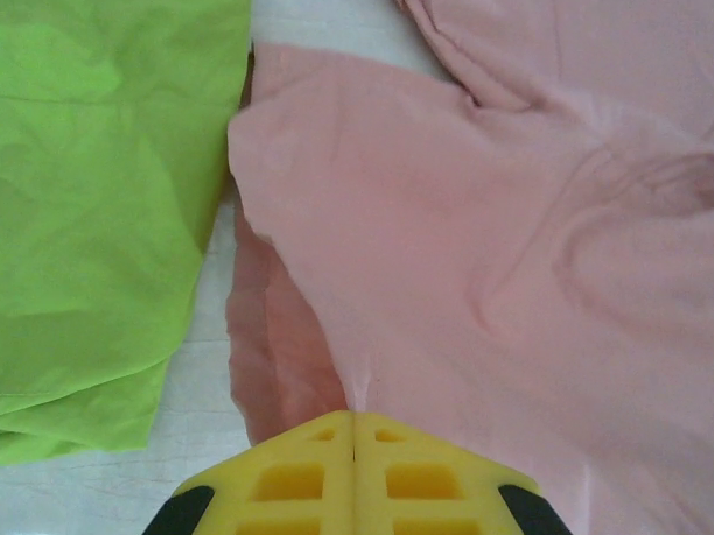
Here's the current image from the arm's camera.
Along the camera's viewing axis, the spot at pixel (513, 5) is 13.1 inches out.
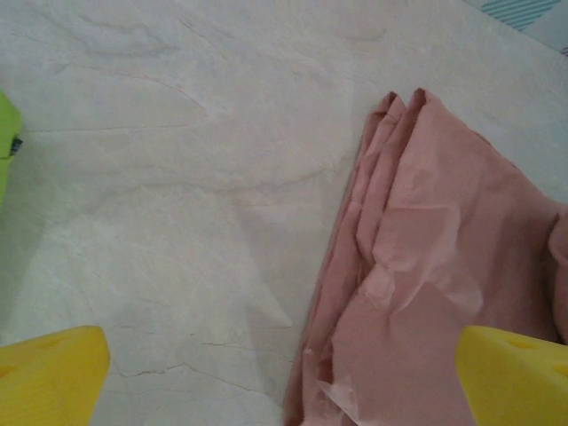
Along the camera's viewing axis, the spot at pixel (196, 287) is 9.0 inches out.
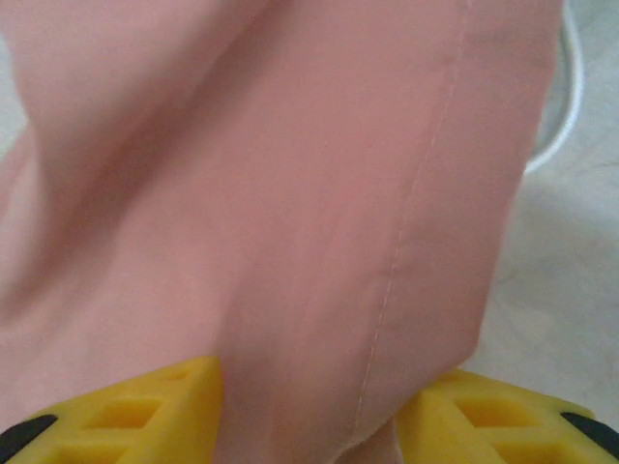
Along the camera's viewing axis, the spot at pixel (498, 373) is 5.2 inches out.
